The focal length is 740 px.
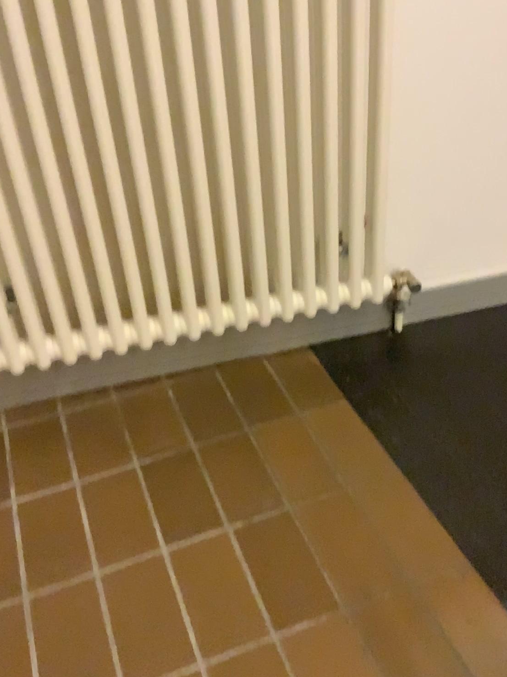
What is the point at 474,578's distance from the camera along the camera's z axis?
106 cm

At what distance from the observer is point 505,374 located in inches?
56.1

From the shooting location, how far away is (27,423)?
55.6 inches

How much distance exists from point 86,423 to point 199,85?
657mm

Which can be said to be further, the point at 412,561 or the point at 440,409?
the point at 440,409

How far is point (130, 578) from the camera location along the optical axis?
110cm

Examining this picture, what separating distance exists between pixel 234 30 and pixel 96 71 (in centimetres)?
23

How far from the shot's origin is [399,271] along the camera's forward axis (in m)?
1.50

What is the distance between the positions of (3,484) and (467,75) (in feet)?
3.59

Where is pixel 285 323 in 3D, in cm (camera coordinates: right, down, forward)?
(6, -3, 145)

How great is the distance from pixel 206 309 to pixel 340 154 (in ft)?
1.22

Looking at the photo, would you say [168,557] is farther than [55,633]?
Yes

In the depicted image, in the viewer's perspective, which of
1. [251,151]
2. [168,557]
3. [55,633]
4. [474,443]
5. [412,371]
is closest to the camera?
[55,633]

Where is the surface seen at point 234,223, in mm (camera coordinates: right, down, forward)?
(-34, -200, 1288)

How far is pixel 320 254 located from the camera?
1358 millimetres

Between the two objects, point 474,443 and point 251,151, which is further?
point 474,443

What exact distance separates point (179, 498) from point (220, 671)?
0.31 meters

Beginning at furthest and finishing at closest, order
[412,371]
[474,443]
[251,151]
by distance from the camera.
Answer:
1. [412,371]
2. [474,443]
3. [251,151]

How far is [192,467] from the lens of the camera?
1.26 metres

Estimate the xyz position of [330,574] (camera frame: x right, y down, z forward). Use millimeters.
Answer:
(113, 347, 1080)

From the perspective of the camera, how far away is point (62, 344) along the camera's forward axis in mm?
1353

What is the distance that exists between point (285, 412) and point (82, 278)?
44cm

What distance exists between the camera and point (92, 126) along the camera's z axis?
3.75 ft
